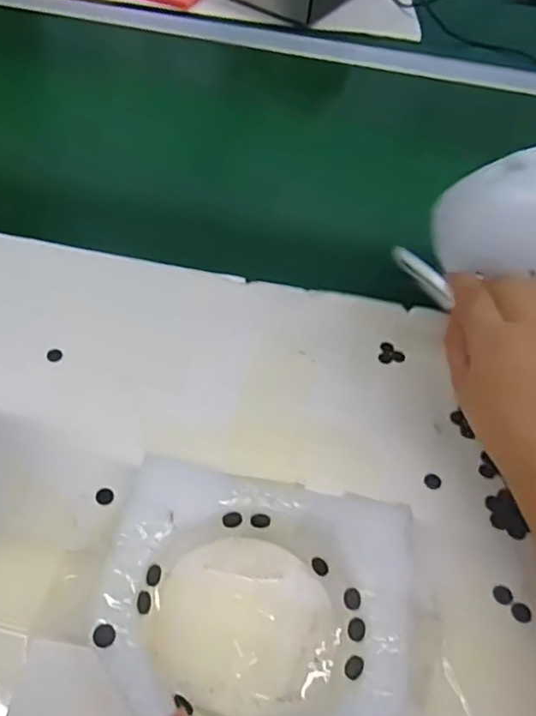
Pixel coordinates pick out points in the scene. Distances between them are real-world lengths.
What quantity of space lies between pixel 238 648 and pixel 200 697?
0.094 ft

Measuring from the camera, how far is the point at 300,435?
38.4cm

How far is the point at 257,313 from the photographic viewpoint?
41.1cm

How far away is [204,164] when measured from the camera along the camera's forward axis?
116.6 cm

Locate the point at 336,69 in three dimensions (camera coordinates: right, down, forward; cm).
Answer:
(12.6, -54.2, 109.5)

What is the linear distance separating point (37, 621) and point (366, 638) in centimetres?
16.2

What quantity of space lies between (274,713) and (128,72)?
1.082 meters

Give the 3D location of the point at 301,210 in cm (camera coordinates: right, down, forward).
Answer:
(6.7, -30.8, 121.1)

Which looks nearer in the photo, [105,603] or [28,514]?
[105,603]

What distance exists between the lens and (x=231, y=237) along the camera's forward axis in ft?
4.018

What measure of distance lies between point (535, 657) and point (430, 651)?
0.189 feet

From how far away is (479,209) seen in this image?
0.364 m

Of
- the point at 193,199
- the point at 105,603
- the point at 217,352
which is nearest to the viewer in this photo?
the point at 105,603

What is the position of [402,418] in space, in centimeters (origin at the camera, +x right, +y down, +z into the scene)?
(8.7, 4.0, 38.7)

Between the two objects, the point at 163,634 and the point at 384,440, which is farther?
the point at 384,440

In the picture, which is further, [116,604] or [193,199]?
[193,199]

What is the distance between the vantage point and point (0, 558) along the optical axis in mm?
296

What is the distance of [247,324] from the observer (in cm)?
40.5

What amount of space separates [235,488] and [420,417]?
0.147 meters

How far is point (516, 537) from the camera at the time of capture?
35.1 centimetres

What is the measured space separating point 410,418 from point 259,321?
4.73 inches

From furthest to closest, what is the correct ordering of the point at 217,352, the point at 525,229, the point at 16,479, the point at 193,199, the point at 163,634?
the point at 193,199, the point at 217,352, the point at 525,229, the point at 16,479, the point at 163,634

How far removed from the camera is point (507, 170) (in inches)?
13.78
